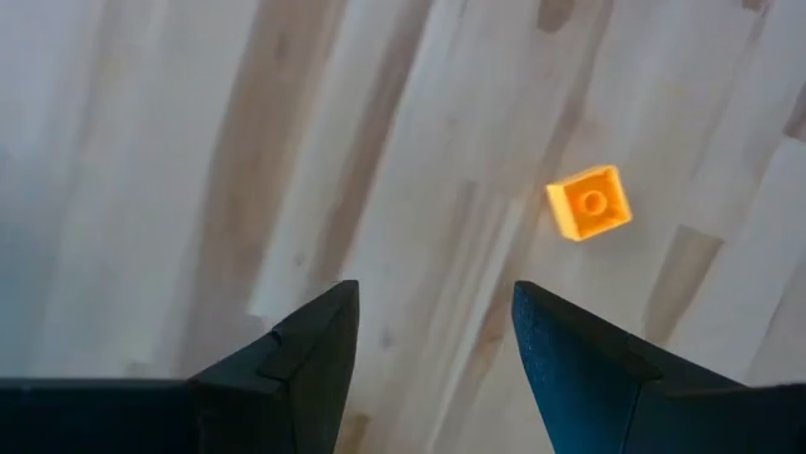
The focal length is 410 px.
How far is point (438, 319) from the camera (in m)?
0.24
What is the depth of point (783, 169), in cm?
24.7
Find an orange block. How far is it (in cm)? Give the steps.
Position in the image: (586, 197)
Opposite edges: (556, 215), (622, 191)
Apparent span = √((622 - 556)² + (215 - 191)²) = 70 px
Physical span ≈ 3.6 cm
Distance from the camera = focal length × physical span / apparent span = 410 × 3.6 / 70 = 21.1 cm
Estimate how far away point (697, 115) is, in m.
0.24
